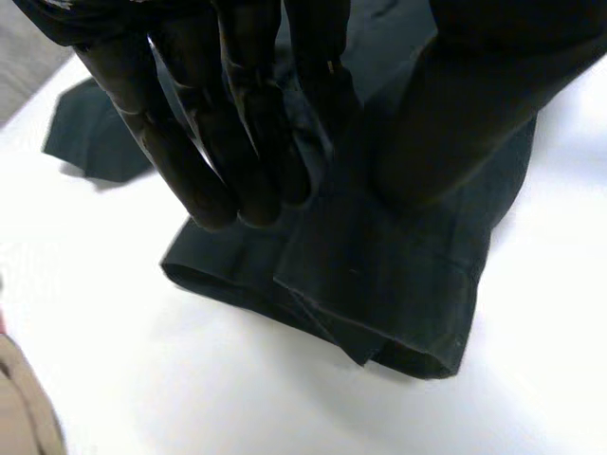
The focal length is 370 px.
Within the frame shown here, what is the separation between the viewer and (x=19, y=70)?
1.958 ft

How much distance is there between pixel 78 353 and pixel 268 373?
154 millimetres

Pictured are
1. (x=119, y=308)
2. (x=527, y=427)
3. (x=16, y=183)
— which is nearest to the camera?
(x=527, y=427)

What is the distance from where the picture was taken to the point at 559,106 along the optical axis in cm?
21.6

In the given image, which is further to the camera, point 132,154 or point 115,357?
point 132,154

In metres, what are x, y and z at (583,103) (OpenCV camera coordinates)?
(0.160, -0.073, 0.211)

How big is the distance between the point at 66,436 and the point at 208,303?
0.381 feet

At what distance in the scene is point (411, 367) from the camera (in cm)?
17.0

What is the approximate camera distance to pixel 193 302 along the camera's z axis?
0.805ft

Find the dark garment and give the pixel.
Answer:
(398, 285)

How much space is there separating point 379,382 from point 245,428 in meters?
0.073

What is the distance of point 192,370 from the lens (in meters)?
0.218

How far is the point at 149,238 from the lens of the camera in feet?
0.979

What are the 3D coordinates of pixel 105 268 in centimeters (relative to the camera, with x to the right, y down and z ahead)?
(-16.0, 3.1, 29.9)

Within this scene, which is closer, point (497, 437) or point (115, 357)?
point (497, 437)

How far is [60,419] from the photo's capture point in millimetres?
235

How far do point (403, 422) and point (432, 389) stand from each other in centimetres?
1.9

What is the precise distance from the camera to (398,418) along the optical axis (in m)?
0.163
